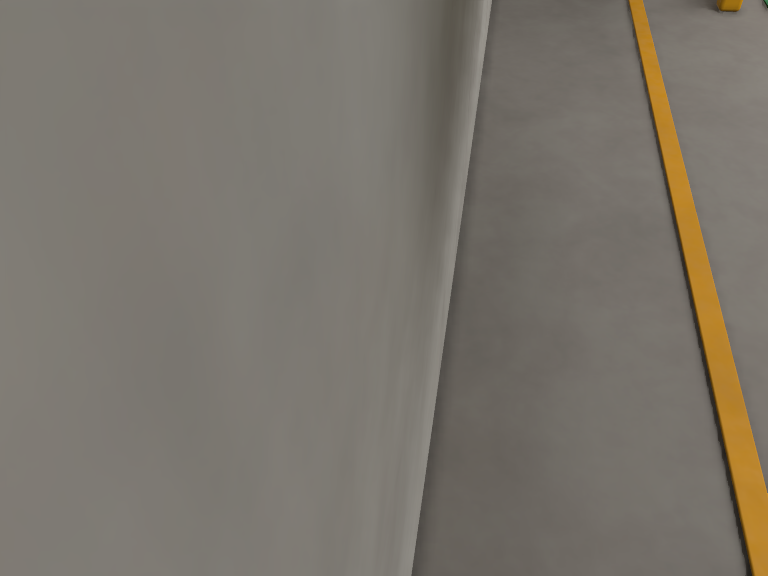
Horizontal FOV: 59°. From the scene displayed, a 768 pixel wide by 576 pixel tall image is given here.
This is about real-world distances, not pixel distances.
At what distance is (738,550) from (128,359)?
1588 millimetres

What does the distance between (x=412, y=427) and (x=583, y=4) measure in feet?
10.08

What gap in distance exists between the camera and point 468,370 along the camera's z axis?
1786 millimetres

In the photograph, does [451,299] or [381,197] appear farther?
[451,299]

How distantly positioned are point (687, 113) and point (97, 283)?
2901 mm

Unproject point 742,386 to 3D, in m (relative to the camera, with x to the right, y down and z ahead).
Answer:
(0.907, 0.249, 1.725)

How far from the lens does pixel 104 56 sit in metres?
0.14

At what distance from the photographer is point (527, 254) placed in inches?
82.88

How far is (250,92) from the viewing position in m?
0.22

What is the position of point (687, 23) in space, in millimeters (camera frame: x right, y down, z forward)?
(1449, -1263, 3257)

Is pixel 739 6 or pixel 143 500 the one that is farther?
pixel 739 6

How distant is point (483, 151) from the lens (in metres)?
2.52

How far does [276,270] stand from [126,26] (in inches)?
5.29

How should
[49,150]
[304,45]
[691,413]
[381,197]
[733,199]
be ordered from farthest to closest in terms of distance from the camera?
1. [733,199]
2. [691,413]
3. [381,197]
4. [304,45]
5. [49,150]

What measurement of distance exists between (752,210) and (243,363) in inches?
93.19

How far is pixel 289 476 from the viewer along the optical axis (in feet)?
1.06

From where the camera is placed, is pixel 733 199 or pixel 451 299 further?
pixel 733 199

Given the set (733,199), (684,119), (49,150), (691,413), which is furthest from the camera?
(684,119)

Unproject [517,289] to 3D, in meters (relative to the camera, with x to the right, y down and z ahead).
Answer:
(0.391, 0.004, 1.996)

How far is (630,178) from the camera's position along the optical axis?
2374 mm

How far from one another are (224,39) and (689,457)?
5.402 feet

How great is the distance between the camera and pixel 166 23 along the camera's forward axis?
0.536 feet

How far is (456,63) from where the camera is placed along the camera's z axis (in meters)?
1.23
